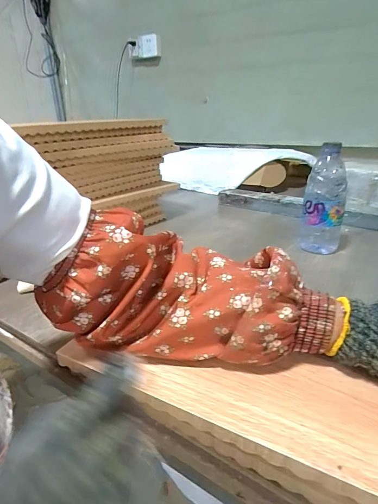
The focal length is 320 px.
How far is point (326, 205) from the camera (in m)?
0.546
